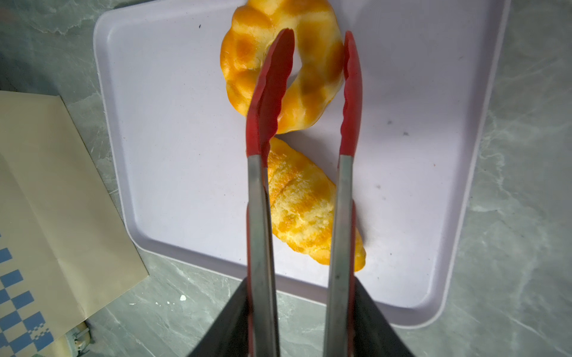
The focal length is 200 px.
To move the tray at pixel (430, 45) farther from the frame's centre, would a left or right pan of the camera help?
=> Left
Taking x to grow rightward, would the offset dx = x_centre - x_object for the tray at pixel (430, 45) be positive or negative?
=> Negative
